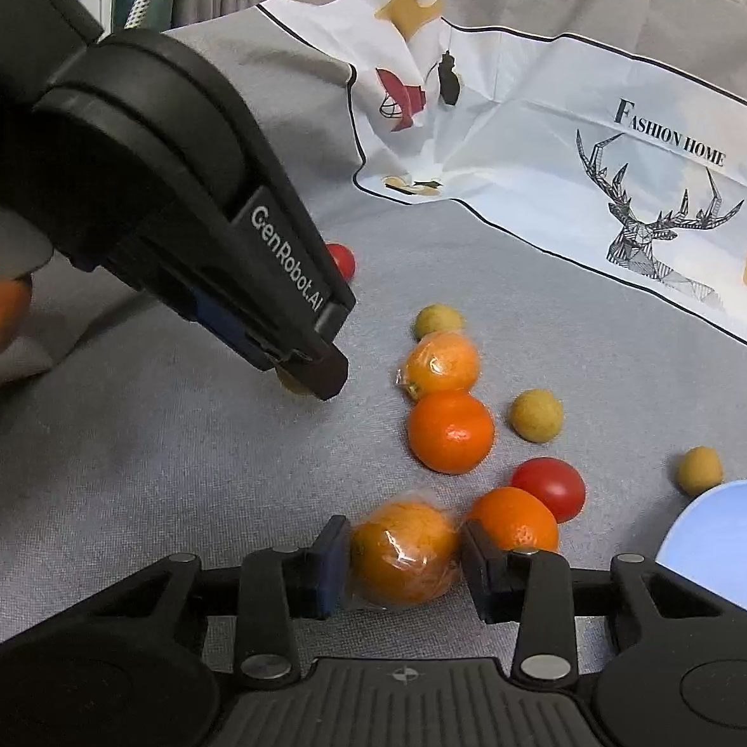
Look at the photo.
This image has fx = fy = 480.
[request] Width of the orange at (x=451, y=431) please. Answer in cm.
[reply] 3.8 centimeters
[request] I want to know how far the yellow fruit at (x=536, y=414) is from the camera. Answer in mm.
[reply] 224 millimeters
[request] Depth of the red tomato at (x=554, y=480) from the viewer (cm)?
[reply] 19.3 centimeters
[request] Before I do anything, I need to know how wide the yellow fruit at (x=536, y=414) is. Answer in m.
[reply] 0.027 meters
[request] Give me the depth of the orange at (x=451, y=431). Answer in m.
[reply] 0.200 meters
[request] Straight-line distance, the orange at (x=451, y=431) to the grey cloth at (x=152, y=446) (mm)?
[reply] 139 millimeters
